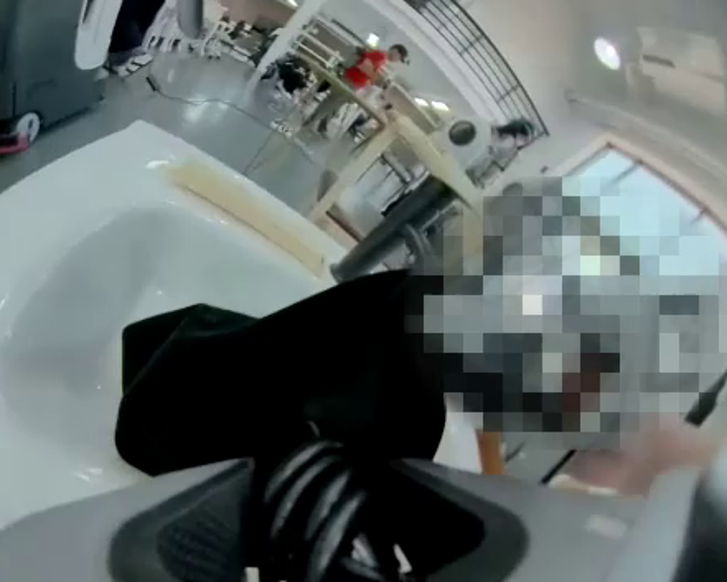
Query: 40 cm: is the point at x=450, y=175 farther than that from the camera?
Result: yep
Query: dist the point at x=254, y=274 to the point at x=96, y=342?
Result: ~18.5 cm
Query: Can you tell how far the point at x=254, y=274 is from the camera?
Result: ~28.0 cm
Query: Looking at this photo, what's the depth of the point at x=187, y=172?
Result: ~24.2 cm
